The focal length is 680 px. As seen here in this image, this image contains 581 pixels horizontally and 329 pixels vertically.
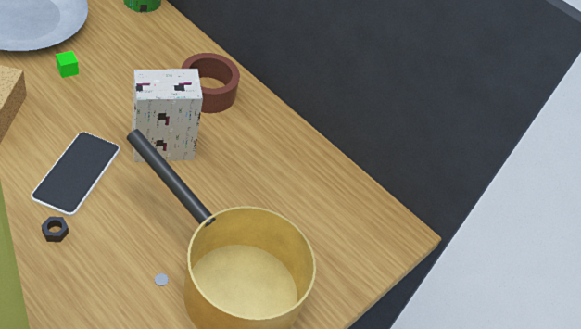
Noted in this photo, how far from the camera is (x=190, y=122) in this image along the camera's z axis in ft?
3.364

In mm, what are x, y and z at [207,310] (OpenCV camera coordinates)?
(-106, 185, 863)

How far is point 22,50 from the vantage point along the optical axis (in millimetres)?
1142

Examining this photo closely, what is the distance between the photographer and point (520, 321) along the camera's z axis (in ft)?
6.691

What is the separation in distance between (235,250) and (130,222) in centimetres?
16.2

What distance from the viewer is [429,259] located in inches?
45.08

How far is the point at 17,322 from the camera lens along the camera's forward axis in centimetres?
66.9

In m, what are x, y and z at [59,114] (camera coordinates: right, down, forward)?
(-0.379, -0.082, 1.103)

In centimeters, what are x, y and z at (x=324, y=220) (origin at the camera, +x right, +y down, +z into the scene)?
(5.4, 8.7, 107.6)

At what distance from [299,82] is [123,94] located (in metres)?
0.304

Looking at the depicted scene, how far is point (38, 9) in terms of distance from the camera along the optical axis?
124.4 centimetres

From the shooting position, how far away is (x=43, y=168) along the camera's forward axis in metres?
1.030

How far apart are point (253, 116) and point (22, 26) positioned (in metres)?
0.452

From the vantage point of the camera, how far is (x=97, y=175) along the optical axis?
1.032m

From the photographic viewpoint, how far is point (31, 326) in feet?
2.867
